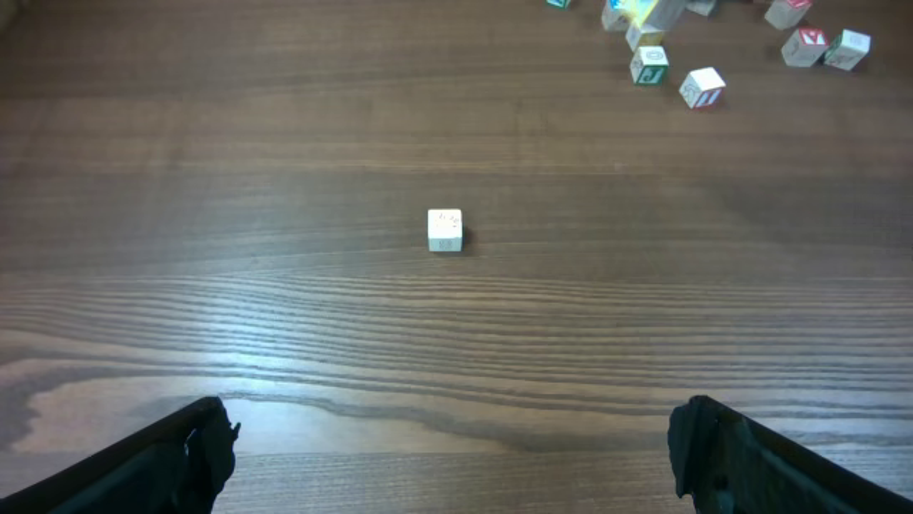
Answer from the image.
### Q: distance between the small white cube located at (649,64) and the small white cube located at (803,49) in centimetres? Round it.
19 centimeters

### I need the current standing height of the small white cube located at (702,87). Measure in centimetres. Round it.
3 centimeters

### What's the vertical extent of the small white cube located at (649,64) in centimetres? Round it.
3 centimeters

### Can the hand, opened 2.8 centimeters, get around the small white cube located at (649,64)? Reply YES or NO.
NO

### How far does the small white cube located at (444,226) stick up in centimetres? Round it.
3 centimeters

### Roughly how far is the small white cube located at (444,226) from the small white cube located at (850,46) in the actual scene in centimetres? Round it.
53 centimeters

